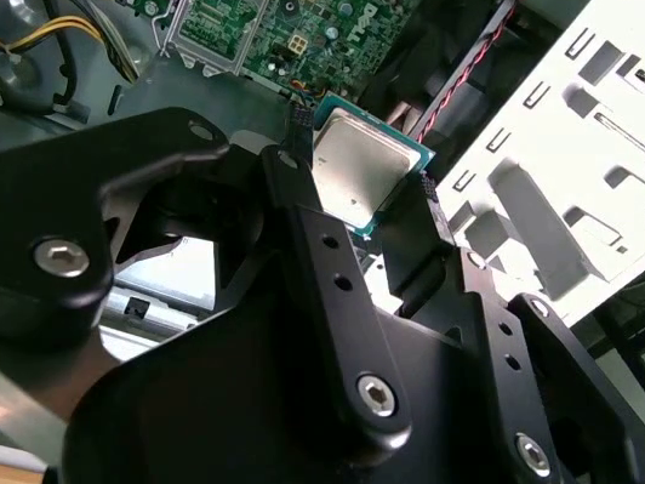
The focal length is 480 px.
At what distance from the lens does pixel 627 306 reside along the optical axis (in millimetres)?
1717

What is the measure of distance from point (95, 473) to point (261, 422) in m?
0.021

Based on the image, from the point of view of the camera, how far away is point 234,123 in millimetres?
286

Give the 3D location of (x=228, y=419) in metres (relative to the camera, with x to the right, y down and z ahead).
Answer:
(-0.012, 0.023, 0.062)

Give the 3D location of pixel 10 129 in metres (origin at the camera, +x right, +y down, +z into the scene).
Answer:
(-0.217, -0.079, 0.332)

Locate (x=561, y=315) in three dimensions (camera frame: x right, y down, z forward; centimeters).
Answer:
(15.6, 4.8, 31.1)

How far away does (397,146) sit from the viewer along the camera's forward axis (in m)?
0.148

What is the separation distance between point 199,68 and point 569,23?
0.717ft

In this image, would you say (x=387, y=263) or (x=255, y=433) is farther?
(x=387, y=263)

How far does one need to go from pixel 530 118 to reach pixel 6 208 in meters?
0.185

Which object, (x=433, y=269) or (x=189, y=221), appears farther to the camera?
(x=433, y=269)

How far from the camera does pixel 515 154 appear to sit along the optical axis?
39.4 cm

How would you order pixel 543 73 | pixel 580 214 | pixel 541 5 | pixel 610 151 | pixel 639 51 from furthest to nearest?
pixel 580 214 > pixel 610 151 > pixel 639 51 > pixel 541 5 > pixel 543 73

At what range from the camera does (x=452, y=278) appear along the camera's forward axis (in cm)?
11.9

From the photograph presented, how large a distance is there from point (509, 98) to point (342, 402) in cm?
16.4

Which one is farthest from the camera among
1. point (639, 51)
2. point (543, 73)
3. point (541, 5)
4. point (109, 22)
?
point (639, 51)

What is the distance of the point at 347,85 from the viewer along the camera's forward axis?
341mm

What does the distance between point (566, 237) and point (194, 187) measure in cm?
29.5

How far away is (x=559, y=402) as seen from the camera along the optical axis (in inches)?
4.33

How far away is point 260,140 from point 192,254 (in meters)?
0.130

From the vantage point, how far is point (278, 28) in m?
0.316

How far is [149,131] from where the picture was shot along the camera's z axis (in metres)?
0.099

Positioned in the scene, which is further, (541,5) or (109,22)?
(109,22)
